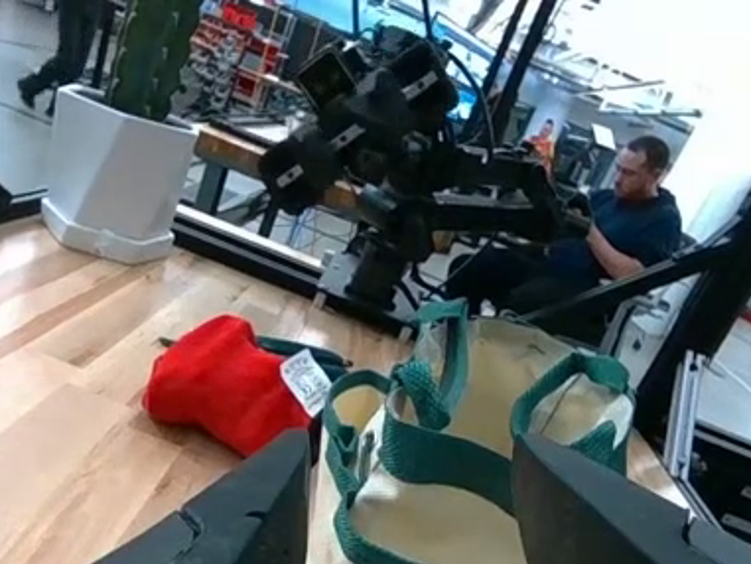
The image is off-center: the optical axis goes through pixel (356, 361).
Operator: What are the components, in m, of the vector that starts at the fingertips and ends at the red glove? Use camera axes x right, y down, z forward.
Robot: (-0.095, 0.000, 0.287)
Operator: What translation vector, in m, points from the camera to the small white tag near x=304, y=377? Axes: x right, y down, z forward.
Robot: (-0.031, 0.010, 0.392)
